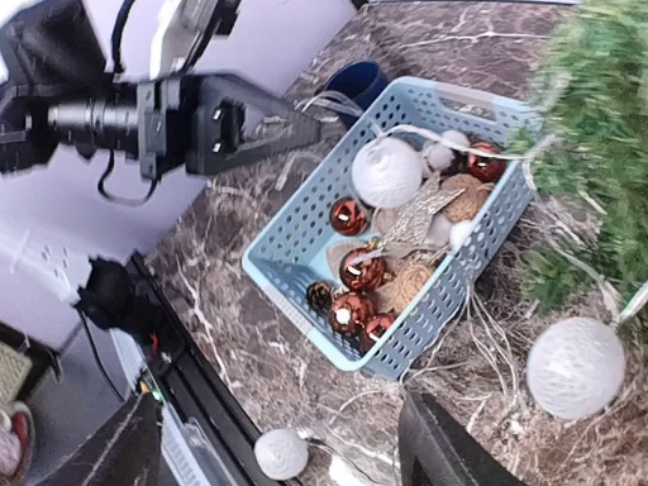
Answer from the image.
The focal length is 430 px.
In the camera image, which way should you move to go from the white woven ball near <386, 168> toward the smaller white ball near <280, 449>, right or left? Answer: left
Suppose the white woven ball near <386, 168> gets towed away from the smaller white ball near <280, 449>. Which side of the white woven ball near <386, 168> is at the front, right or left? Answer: right
